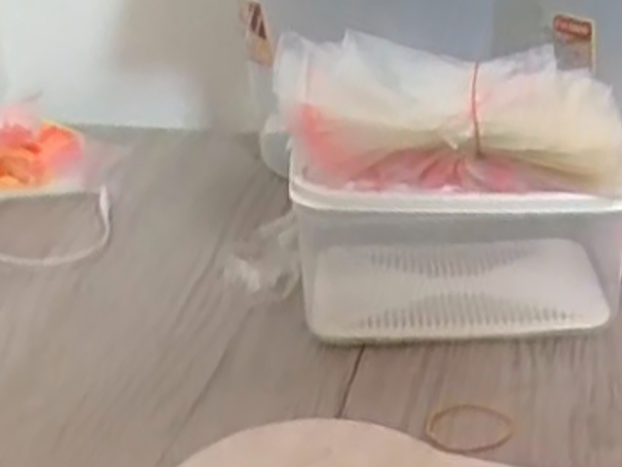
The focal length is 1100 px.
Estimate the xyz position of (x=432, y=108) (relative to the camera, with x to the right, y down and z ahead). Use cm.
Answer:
(6.1, -6.2, 55.0)

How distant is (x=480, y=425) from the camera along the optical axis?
0.546 metres

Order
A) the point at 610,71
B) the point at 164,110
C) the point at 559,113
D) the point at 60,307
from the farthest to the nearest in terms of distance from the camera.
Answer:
the point at 164,110, the point at 610,71, the point at 60,307, the point at 559,113

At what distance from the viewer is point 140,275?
0.700 m

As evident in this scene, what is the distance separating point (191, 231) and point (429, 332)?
208 millimetres

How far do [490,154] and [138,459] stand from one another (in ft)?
0.743

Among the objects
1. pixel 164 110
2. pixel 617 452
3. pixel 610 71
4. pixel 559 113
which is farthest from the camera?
pixel 164 110

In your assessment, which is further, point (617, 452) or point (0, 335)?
point (0, 335)

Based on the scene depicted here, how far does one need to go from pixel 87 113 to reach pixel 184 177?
19.9 cm

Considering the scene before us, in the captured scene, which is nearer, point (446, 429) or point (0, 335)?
point (446, 429)

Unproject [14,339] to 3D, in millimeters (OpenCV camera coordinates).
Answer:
(-161, 59, 626)

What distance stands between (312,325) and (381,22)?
294 millimetres

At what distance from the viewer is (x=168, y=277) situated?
2.283 ft

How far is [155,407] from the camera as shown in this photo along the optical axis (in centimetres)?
57.6

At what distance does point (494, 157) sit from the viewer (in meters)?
0.545

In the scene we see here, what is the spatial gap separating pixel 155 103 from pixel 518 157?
1.637 ft

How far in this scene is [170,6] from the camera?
85.8 centimetres

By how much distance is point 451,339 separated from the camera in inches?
23.92

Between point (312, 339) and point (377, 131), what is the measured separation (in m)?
0.130

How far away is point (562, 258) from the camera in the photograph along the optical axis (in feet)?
2.281

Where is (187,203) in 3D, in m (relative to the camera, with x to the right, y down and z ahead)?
(-0.087, -0.021, 0.802)

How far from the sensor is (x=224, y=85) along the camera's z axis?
0.930 meters
